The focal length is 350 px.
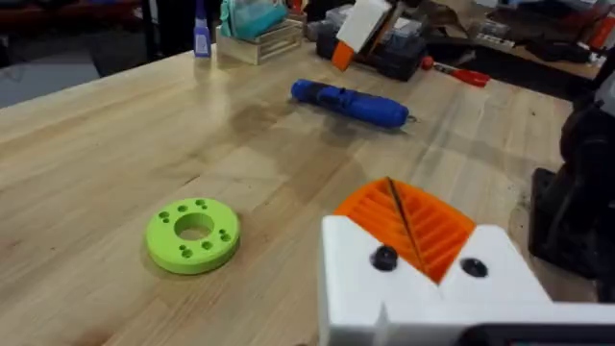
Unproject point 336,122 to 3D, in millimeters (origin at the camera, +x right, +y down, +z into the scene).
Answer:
(55, -92, 599)

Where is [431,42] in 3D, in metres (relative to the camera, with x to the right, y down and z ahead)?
(0.338, -0.355, 0.930)

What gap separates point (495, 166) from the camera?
553mm

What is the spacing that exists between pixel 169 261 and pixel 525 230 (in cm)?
42.0

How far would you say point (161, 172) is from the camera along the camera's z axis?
43.8 cm

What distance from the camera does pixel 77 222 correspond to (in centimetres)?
36.0

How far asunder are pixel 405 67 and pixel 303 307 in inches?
24.04

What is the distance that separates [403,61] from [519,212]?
42.4 cm

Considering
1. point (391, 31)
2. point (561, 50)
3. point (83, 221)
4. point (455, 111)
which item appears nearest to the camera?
point (83, 221)

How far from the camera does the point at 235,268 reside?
34.0 centimetres

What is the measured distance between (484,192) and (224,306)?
0.386 metres

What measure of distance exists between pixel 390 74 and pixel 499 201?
16.03 inches

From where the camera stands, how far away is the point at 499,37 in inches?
42.06

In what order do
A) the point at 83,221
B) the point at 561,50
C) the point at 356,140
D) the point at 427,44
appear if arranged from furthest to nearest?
the point at 561,50, the point at 427,44, the point at 356,140, the point at 83,221

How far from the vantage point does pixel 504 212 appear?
0.465 meters

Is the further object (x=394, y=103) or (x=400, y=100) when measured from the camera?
(x=400, y=100)

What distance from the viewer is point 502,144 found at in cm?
61.5

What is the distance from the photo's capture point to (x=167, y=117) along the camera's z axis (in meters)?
0.543

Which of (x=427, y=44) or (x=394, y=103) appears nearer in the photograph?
(x=394, y=103)

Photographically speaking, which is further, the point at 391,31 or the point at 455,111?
the point at 391,31

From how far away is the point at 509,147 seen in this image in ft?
2.008

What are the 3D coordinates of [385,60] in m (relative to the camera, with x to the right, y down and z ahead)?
(0.179, -0.257, 0.773)

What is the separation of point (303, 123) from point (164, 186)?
0.253 m
